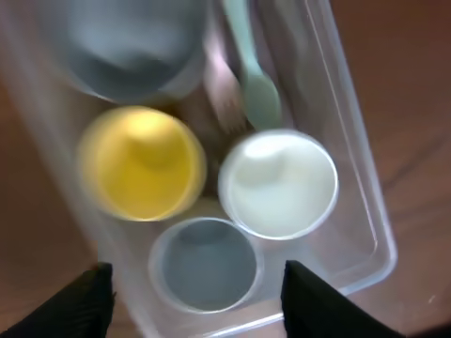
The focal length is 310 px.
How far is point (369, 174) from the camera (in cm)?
30.7
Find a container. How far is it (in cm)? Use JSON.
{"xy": [354, 178], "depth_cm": 30.8}
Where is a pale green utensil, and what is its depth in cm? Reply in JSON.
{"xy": [249, 56], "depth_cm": 28.6}
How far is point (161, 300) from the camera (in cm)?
33.4
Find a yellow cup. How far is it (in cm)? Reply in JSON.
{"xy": [141, 164], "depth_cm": 24.5}
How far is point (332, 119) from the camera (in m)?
0.30
